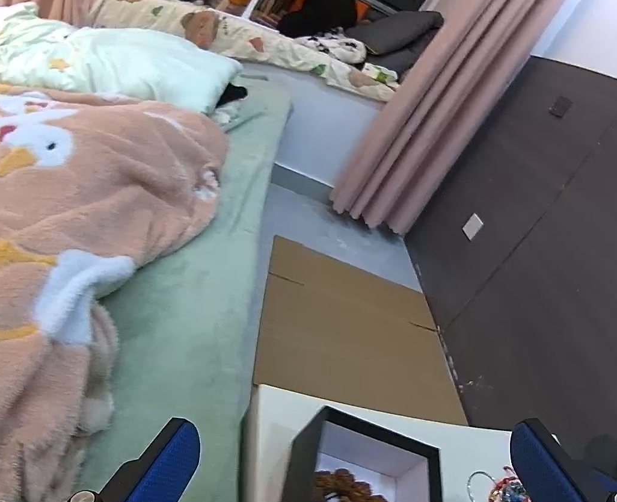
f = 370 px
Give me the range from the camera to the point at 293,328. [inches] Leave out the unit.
41.4

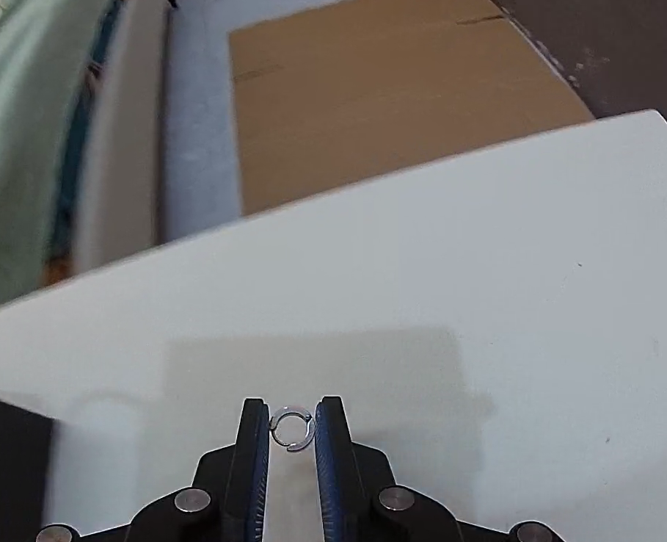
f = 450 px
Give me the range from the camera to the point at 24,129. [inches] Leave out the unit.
14.9

